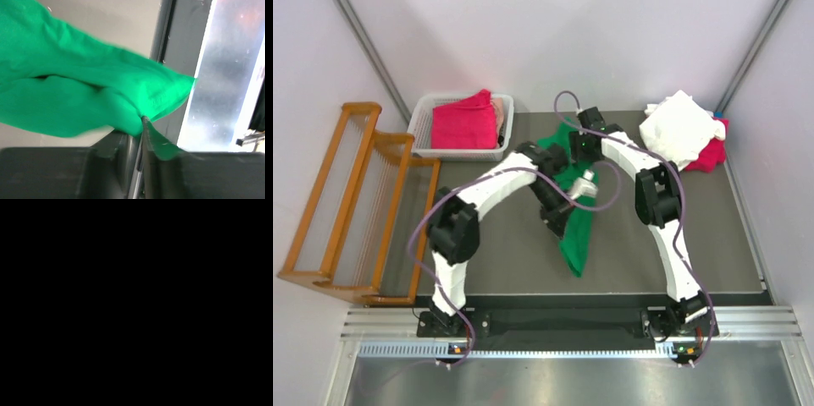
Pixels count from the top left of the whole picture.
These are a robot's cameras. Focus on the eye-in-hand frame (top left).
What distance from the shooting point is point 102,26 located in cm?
27.4

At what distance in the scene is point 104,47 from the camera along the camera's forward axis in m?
0.250

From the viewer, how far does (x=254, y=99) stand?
68.7cm

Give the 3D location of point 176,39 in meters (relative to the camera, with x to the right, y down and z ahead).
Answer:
(0.096, -0.138, 0.369)

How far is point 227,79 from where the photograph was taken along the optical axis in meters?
0.524

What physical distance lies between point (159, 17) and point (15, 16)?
0.828 ft

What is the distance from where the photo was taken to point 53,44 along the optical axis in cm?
22.4

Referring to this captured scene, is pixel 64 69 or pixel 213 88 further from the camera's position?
pixel 213 88

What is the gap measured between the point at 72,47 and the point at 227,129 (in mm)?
611

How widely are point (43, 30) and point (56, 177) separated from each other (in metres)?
0.238

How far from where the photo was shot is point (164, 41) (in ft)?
1.172

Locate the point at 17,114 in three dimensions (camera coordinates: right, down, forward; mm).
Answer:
(-145, 18, 198)

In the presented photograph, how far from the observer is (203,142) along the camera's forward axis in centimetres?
53.8

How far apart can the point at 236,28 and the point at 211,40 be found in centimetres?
12.4

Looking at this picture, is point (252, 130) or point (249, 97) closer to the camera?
point (249, 97)

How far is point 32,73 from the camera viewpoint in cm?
21.1
